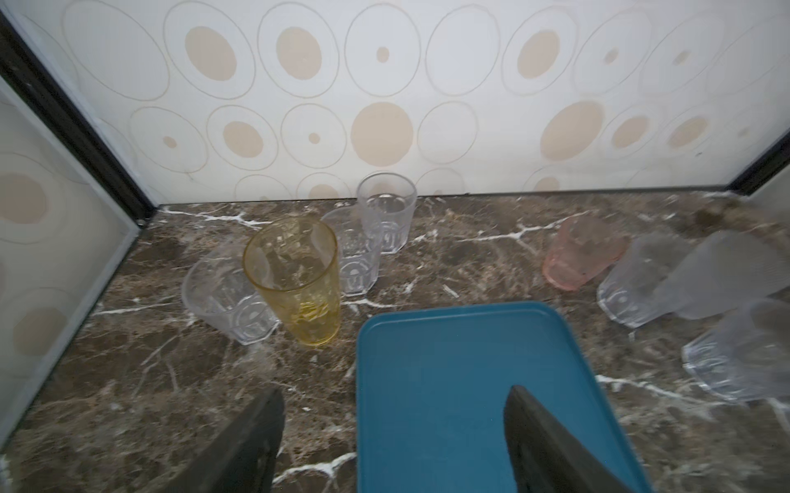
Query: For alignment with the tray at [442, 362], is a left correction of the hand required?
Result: Nope
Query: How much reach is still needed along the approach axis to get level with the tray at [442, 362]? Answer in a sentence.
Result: Depth-wise, along the approach, the tray at [442, 362] lies in front of the fingers by 0.174 metres.
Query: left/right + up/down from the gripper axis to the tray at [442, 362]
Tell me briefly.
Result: It's 0.063 metres right and 0.173 metres down.
